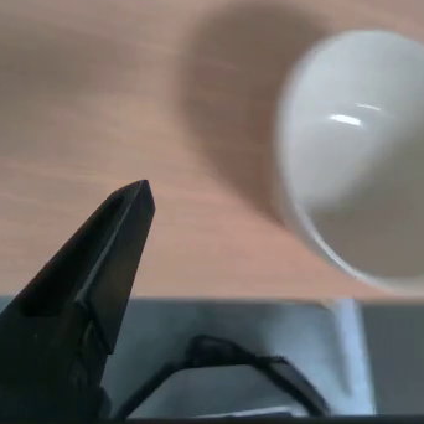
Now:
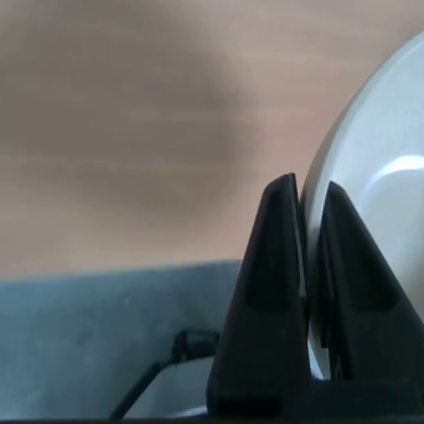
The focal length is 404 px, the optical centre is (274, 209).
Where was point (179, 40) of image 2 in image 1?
[257, 74]
